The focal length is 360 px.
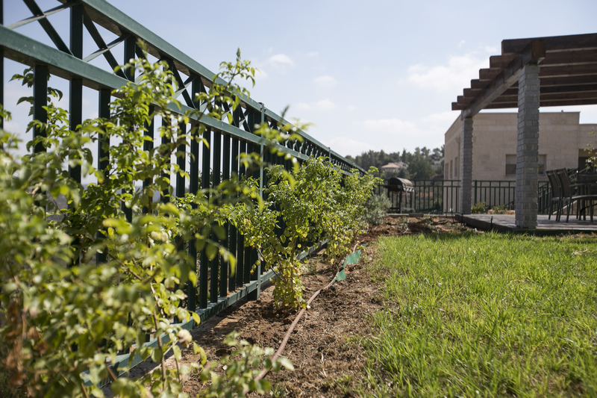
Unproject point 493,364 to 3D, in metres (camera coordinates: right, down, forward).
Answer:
(0.90, 0.76, 1.68)

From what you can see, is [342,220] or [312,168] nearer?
[312,168]

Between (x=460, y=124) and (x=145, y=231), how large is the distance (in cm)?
1989

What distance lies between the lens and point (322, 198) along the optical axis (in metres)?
3.02

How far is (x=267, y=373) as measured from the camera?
191cm

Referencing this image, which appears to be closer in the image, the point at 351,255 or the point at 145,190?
the point at 145,190

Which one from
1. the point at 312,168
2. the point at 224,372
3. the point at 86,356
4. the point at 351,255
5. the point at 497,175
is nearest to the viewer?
the point at 86,356

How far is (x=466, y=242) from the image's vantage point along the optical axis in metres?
5.21

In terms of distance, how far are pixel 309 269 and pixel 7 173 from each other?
379 cm

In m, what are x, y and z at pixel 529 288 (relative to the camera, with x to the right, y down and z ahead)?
(1.72, 0.67, 2.72)

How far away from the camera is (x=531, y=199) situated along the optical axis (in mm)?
6965

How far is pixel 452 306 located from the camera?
2475mm

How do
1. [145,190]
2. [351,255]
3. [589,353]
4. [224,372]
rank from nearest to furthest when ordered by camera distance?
[145,190]
[589,353]
[224,372]
[351,255]

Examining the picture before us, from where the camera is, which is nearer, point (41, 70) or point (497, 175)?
point (41, 70)

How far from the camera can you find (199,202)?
1350mm

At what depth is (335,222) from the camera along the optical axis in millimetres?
4082

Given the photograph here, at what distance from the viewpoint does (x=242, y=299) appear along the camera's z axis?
3389 millimetres

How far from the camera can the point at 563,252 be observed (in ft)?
13.5

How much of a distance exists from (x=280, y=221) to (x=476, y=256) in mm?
2236

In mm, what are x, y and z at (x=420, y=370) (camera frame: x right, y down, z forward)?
(574, 807, 1712)

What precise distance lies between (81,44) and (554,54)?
8.71 meters

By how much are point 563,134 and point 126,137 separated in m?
22.3

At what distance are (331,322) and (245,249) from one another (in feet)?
3.46
